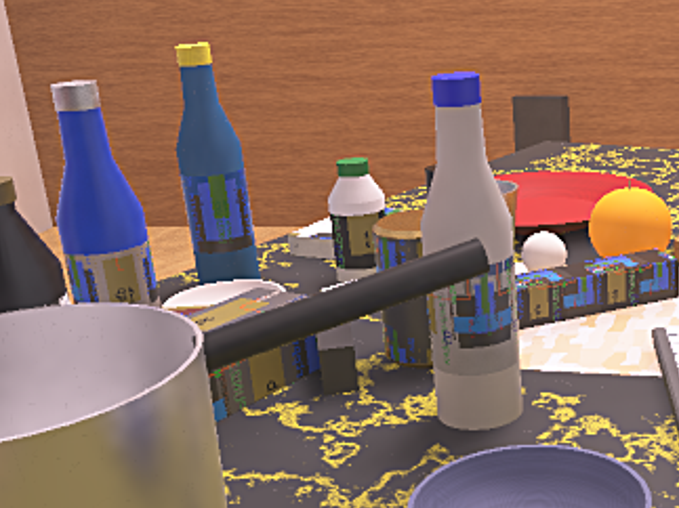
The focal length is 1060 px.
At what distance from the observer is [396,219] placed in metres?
0.83

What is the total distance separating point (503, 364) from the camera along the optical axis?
694 mm

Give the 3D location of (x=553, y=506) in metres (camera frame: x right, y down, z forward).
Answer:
(0.120, 0.142, 0.577)

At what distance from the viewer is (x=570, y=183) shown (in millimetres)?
1302

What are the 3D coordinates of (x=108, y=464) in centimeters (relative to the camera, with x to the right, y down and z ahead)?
(-10.7, 10.1, 52.0)

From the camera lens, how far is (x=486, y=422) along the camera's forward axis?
2.301 ft

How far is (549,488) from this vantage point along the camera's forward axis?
22.98 inches

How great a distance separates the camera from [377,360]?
847 millimetres

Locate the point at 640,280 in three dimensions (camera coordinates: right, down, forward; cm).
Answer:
(26.0, 2.1, 89.1)

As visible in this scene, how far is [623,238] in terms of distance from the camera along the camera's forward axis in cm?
96.9

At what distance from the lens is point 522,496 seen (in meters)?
0.58

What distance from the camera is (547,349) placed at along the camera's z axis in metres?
0.82
